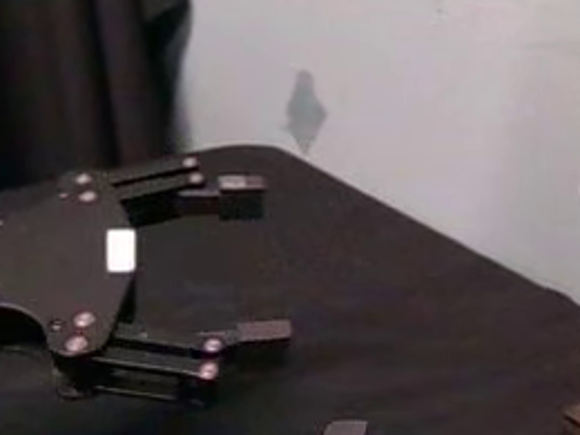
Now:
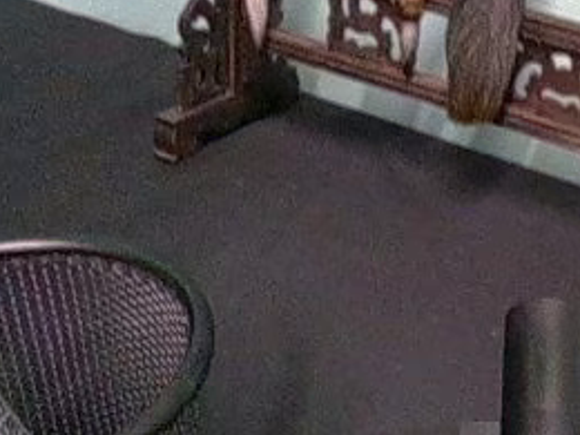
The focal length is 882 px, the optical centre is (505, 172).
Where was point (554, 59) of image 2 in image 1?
out of view
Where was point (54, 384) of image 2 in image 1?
out of view
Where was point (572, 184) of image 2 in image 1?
out of view
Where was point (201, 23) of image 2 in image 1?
out of view
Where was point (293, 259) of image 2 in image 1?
out of view
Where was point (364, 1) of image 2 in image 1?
out of view
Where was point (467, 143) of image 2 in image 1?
out of view
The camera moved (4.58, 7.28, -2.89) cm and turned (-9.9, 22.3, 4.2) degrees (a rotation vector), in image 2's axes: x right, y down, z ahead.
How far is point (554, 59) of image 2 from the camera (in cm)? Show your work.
In image 1: out of view, so can't triangulate
Depth by eye ≈ 38.9 cm
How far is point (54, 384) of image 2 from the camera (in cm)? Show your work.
In image 1: out of view, so can't triangulate
Depth by eye ≈ 23.6 cm
